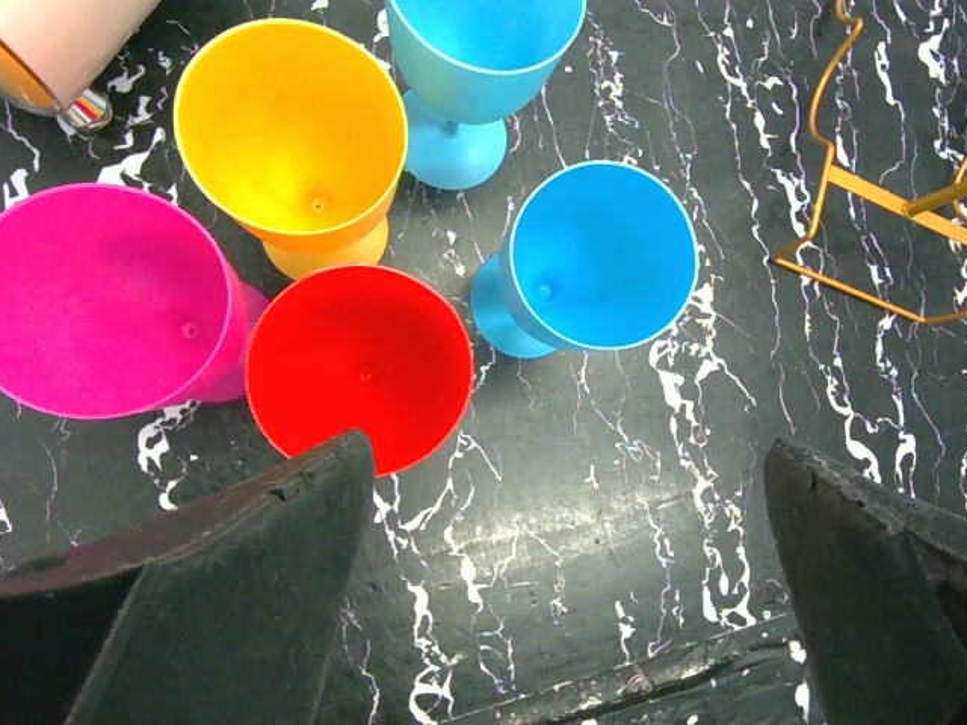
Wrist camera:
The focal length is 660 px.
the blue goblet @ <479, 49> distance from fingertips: 11 in
